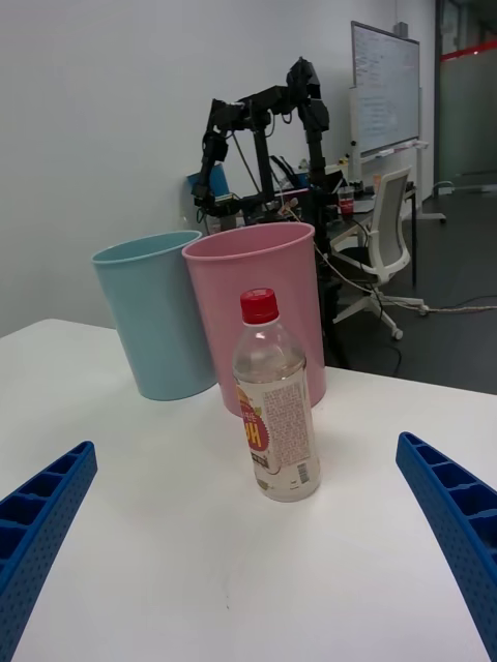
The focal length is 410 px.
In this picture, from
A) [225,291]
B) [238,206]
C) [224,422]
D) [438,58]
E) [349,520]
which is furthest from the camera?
[438,58]

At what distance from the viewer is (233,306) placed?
0.46m

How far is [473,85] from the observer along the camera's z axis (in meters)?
5.33

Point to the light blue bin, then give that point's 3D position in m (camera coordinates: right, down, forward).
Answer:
[152,316], at (-0.124, -0.025, 0.550)

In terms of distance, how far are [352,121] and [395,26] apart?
2.17 meters

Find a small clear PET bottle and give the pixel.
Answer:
[274,404]

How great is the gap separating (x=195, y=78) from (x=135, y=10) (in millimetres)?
406

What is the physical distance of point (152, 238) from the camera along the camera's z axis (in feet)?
2.16

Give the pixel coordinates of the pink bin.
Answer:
[223,310]

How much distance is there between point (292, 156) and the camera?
291.7 centimetres

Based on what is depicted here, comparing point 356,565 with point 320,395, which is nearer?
point 356,565

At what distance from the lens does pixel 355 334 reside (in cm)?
249.5

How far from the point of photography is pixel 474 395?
0.49 meters

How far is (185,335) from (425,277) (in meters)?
3.01

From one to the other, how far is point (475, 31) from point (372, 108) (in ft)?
11.44

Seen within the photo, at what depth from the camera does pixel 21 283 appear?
151.0 cm

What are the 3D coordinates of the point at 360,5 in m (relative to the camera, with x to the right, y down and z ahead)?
(1.034, -2.925, 3.565)

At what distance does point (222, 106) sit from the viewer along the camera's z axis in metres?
1.05

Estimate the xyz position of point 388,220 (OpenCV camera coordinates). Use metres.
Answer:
(0.821, -0.646, 2.302)

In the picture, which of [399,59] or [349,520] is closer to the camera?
[349,520]
